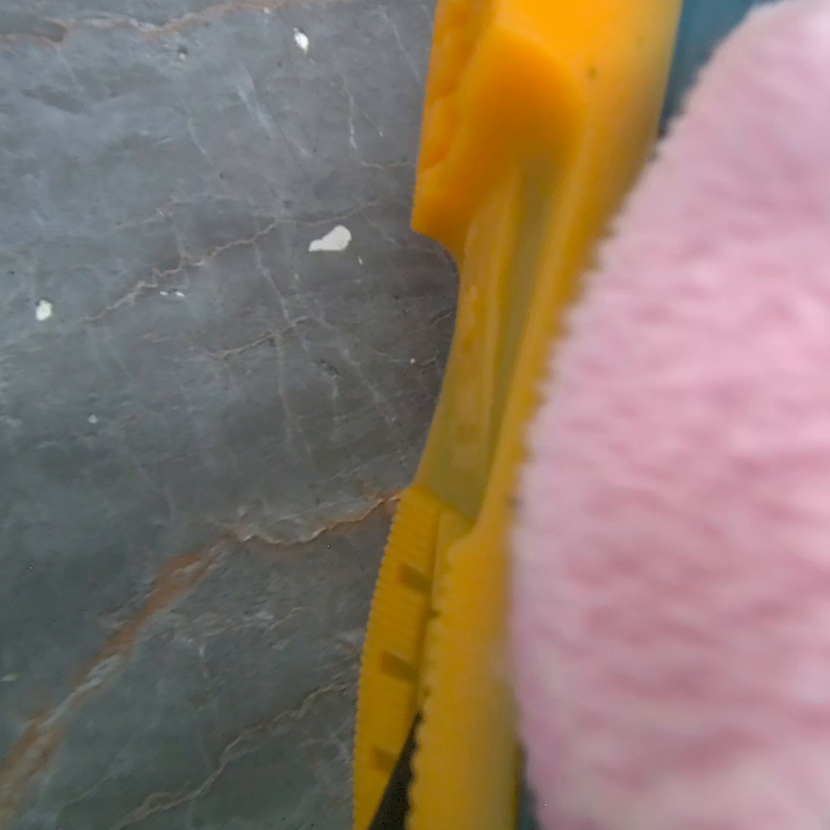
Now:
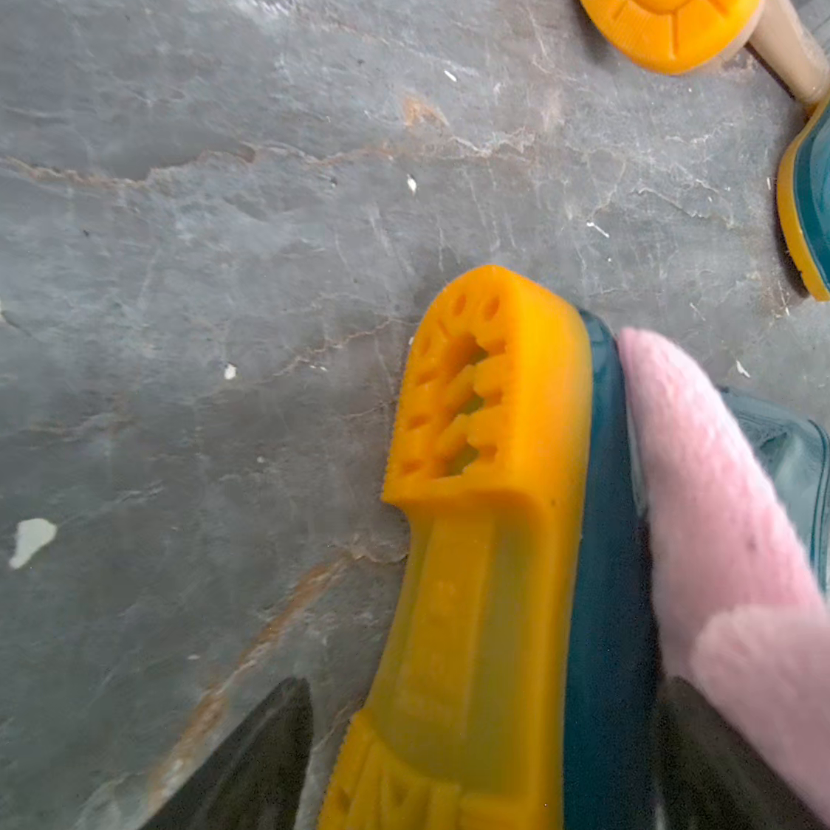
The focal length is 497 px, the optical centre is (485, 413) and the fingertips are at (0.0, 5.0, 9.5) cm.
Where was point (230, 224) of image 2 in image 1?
[33, 123]
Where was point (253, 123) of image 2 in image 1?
out of view
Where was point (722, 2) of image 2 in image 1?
out of view
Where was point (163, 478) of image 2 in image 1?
out of view
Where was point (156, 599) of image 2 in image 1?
out of view
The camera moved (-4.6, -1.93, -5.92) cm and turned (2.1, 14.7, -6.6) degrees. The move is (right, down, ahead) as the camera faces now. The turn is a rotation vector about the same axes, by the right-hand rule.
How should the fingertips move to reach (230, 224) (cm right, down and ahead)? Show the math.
Match in image 1: (33, 123)
Lens distortion: small
Without the rotation = (33, 123) rotated by (-2.1, -14.7, 6.6) degrees = (-204, -18)
Disparity in x = -204 - 230 = -434 px
Pixels from centre = -204 - 485 = -689 px
Depth = (focal length * move right - pixels from centre * move ahead) / disparity = (497 * (-4.6) - (-689) * (-5.92)) / (-434) = (-2286.2 - 4078.88) / (-434) = -6365.08 / (-434) = 14.7 cm
Right of the camera ≈ -7.6 cm
Down from the camera ≈ -5.3 cm
From the fingertips = (right, down, depth) - fingertips = (-7.6, -5.3, 14.7) - (0.0, 5.0, 9.5) = (-7.6, -10.3, 5.2) cm
Is that point where the fingertips would close? no
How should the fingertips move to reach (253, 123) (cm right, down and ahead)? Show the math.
Match in image 1: out of view, so can't triangulate
Estimated depth ≈ 15.3 cm
Right of the camera ≈ -7.2 cm
Down from the camera ≈ -8.4 cm
From the fingertips = (right, down, depth) - fingertips = (-7.2, -8.4, 15.3) - (0.0, 5.0, 9.5) = (-7.2, -13.4, 5.8) cm
Is that point where the fingertips would close? no
